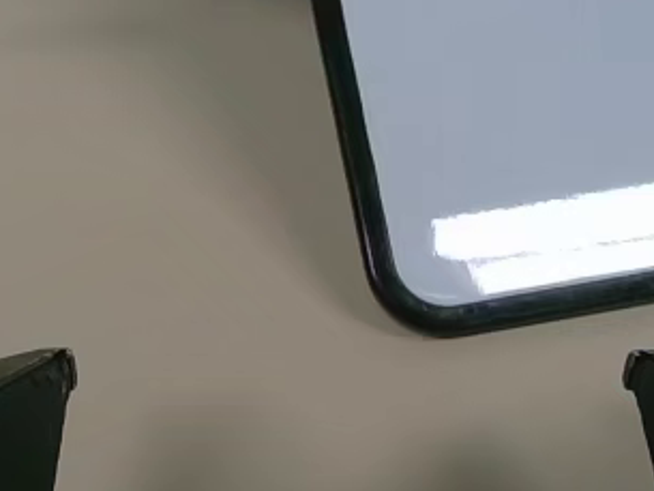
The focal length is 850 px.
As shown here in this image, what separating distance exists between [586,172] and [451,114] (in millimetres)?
26

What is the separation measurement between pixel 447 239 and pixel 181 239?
2.09 inches

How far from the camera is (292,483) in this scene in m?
0.12

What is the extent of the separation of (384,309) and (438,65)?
45 millimetres

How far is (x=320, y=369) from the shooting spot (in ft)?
0.47

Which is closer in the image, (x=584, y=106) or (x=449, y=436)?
(x=449, y=436)

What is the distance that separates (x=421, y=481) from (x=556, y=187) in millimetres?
59

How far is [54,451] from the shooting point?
0.09 m

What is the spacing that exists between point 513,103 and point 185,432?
0.266ft

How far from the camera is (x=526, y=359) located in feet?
0.47

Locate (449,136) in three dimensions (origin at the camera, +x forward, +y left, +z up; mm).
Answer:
(151, -21, 19)

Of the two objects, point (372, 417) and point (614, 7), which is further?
point (614, 7)

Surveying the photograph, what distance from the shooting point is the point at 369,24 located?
155 millimetres

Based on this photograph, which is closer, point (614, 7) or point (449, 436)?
point (449, 436)

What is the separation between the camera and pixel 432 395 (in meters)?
0.14

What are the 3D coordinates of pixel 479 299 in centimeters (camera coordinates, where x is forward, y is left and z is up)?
(14.4, -2.6, -0.9)

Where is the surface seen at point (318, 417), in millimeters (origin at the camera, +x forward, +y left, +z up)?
(133, 1, -27)

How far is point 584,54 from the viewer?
0.519 feet

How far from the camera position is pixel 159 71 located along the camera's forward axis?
0.21m

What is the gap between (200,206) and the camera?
17.4 cm
